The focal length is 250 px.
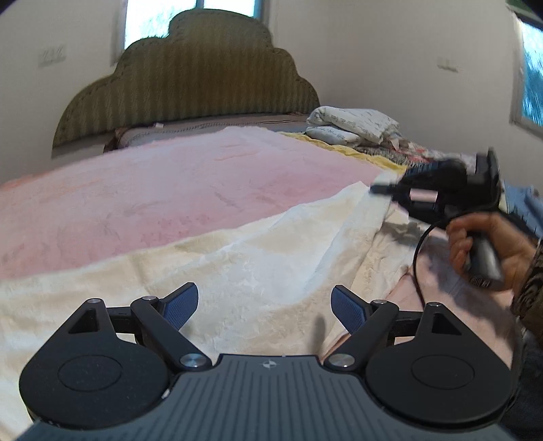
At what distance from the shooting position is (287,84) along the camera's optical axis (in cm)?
182.1

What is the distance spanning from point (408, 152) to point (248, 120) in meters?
1.041

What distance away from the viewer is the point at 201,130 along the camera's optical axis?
1156 millimetres

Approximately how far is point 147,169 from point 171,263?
33.8cm

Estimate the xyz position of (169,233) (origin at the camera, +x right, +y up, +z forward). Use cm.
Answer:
(-11.8, -0.6, 28.8)

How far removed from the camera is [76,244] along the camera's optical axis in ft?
0.827

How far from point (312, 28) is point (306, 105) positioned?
0.778 m

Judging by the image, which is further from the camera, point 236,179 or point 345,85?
point 345,85

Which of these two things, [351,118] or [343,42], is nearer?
[351,118]

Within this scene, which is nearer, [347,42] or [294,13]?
[294,13]

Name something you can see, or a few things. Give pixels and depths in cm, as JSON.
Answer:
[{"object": "bed", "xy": [152, 189], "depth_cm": 39.4}]

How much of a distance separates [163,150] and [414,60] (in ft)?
6.550

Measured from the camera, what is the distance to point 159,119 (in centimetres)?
130.4

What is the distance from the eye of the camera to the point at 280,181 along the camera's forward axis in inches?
17.75

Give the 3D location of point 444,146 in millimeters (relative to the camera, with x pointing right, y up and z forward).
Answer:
(1365, 637, 1536)

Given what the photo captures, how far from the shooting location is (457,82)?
1.244m

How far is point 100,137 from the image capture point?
3.685 feet

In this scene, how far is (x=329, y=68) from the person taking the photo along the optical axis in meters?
2.020
